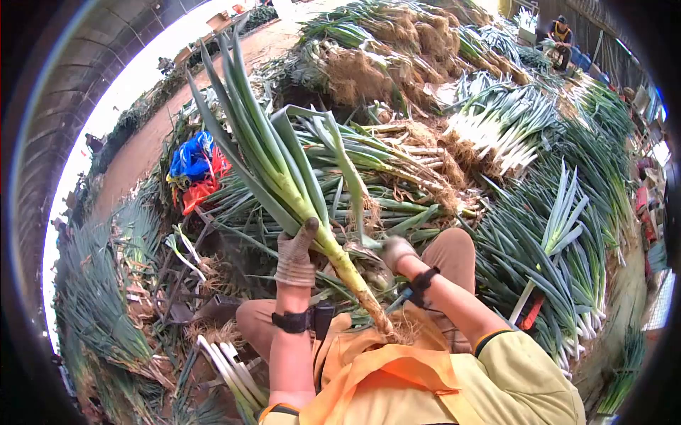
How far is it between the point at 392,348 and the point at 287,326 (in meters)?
0.169

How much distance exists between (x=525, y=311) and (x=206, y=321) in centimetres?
118.8

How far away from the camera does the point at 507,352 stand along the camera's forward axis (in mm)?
188

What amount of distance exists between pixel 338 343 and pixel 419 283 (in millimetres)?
234

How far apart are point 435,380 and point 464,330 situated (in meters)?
0.197

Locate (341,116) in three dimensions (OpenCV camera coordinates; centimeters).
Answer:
(-4.5, -63.7, 126.2)

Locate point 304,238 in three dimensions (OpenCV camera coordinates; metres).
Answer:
(-0.065, 0.029, 0.321)

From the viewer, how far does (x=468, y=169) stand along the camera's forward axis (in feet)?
3.600

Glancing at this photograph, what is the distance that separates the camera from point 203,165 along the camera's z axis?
3.182 ft

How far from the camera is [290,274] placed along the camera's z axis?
31.5cm

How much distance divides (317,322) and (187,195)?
1.083 m

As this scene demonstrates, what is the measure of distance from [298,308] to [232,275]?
950mm

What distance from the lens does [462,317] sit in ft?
1.080

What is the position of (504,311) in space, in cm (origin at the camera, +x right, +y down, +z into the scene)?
(47.4, 28.2, 49.3)

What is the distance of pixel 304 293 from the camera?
346mm

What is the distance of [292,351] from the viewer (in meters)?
0.296

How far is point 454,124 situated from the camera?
112.2 cm

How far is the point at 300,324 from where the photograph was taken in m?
0.317
